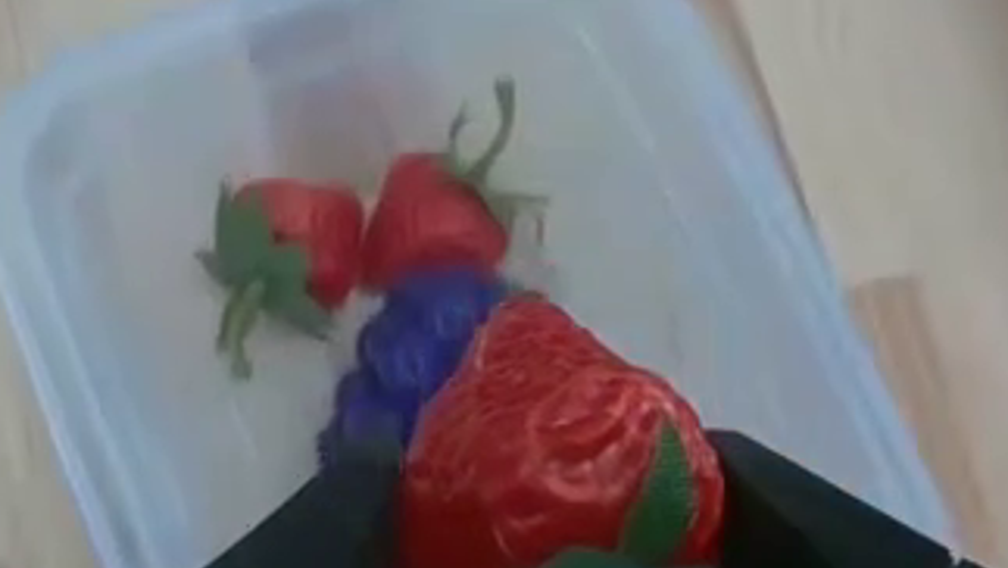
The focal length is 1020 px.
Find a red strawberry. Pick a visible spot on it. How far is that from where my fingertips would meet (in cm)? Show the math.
Where the fingertips would meet: at (552, 469), depth ≈ 10.9 cm
Red strawberry: at (550, 416), depth ≈ 8.8 cm
Forward = object depth - fingertip depth = 8.8 - 10.9 = -2.1 cm
Right of the fingertips ≈ -0.2 cm
Down from the fingertips ≈ -0.8 cm
Total distance = √(forward² + right² + down²) = √((-2.1)² + (-0.2)² + (-0.8)²) = 2.3 cm
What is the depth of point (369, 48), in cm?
18.9
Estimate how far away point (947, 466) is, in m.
0.260
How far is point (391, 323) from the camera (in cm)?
19.8
